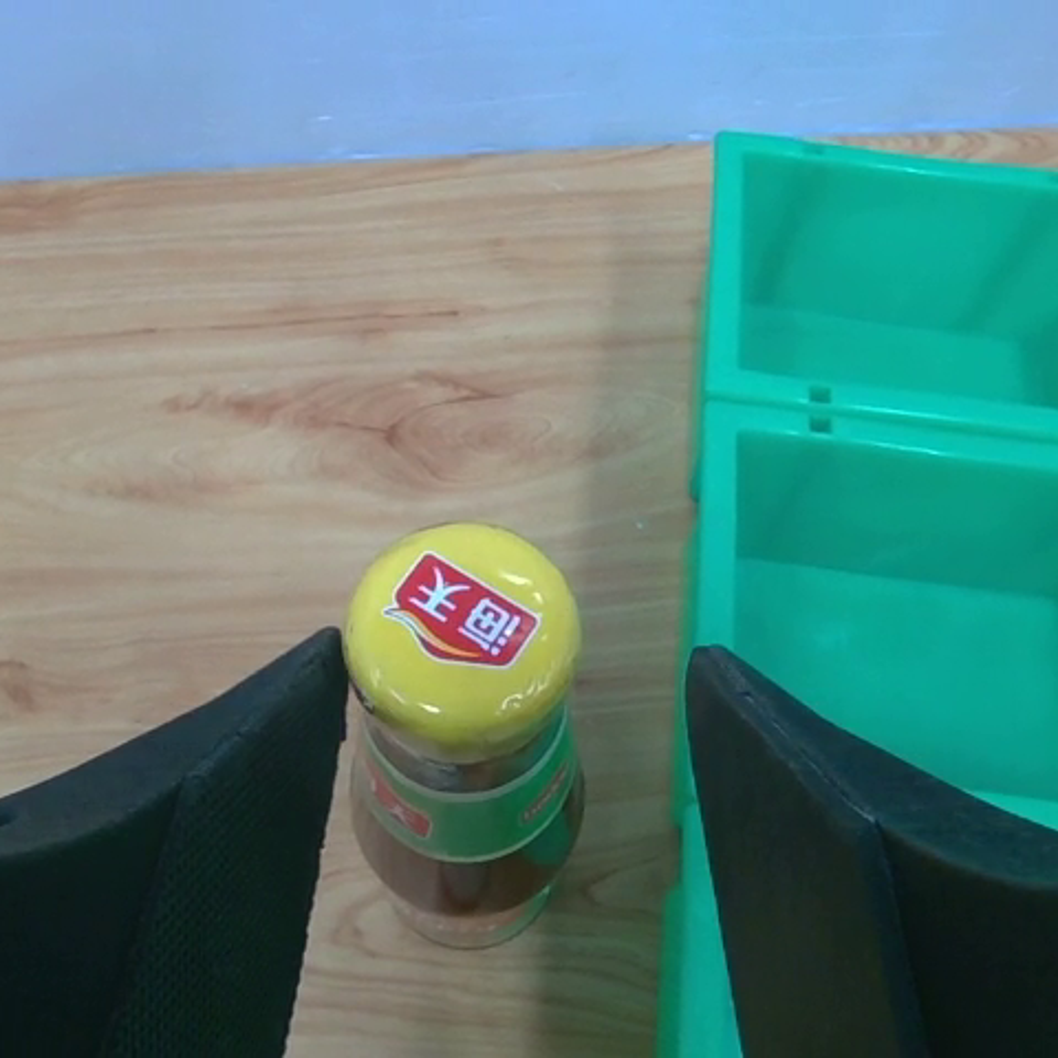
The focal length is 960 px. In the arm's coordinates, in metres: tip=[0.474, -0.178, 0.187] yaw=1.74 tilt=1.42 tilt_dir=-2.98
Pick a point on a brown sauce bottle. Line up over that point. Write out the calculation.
Brown sauce bottle: at (468, 635)
Spot straight below the gripper: (510, 657)
Error right in the image ≈ -0.005 m
Error up in the image ≈ -0.006 m (measured in the arm's xy plane; from this camera angle, the point appears above the landing spot)
Image right, in the arm's axes = (cos(yaw), sin(yaw)) = (cos(1.74), sin(1.74)) = (-0.168, 0.986)
Image up, in the arm's axes = (-sin(yaw), cos(yaw)) = (-0.986, -0.168)
Move = error right × image right + error up × image up = -0.005 × (-0.168, 0.986) + (-0.006) × (-0.986, -0.168) = (0.007, -0.004) m
Target = tip + move = (0.474, -0.178) + (0.007, -0.004) = (0.481, -0.182) m
Length of the move = √(0.007² + (-0.004)²) = 0.008 m
Lined up already (within 0.02 m)? 0.008 < 0.02, so yes
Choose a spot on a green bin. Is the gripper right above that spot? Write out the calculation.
Green bin: at (935, 433)
Spot straight below the gripper: (510, 657)
Error right in the image ≈ 0.127 m
Error up in the image ≈ 0.115 m
Image right, in the arm's axes = (cos(yaw), sin(yaw)) = (cos(1.74), sin(1.74)) = (-0.168, 0.986)
Image up, in the arm's axes = (-sin(yaw), cos(yaw)) = (-0.986, -0.168)
Move = error right × image right + error up × image up = 0.127 × (-0.168, 0.986) + 0.115 × (-0.986, -0.168) = (-0.135, 0.106) m
Target = tip + move = (0.474, -0.178) + (-0.135, 0.106) = (0.339, -0.072) m
Length of the move = √((-0.135)² + 0.106²) = 0.172 m
Lined up (within 0.02 m)? 0.172 ≥ 0.02, so no
